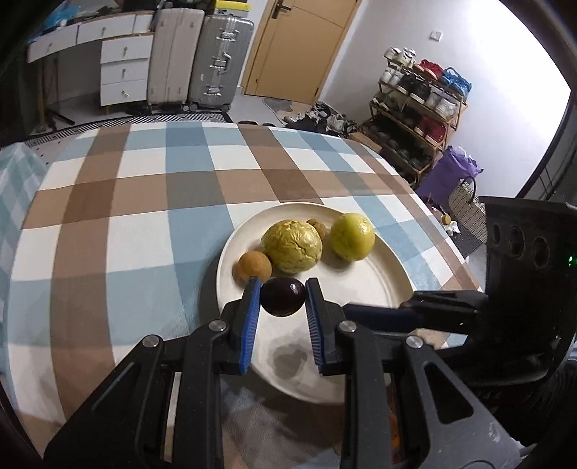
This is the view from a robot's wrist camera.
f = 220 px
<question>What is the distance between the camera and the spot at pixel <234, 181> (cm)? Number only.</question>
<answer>34.6</answer>
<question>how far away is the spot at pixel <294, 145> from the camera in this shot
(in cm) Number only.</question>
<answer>50.0</answer>
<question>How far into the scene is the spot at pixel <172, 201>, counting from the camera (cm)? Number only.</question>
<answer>27.9</answer>
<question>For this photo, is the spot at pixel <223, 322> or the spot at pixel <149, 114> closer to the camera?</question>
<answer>spot at pixel <223, 322></answer>
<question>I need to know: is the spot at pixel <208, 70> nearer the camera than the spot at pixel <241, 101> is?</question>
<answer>yes</answer>
